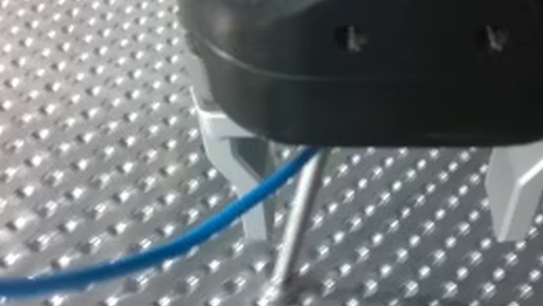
i need the depth for point (x=53, y=154)
Reply in plain English.
Answer: Roughly 32.0 cm from the viewpoint.
Where along the depth axis is point (x=55, y=78), counting from the camera? Reply in plain English.
Answer: Looks like 36.1 cm.
Given point (x=185, y=302) and point (x=101, y=114), return the one closer to the camera. Reply in plain English.
Answer: Point (x=185, y=302) sits closer.
Tell me the distance from the camera to point (x=363, y=304). Reply in plain English.
Answer: 27.5 cm or so.
Estimate depth: point (x=221, y=206). Reply in plain English.
Answer: It's about 30.7 cm away.
Depth estimate for point (x=114, y=166), please. Reply in plain English.
Answer: 31.7 cm from the camera.
Point (x=114, y=166) from point (x=55, y=78), distance? Reply in plain English.
Answer: That's roughly 7.6 cm.
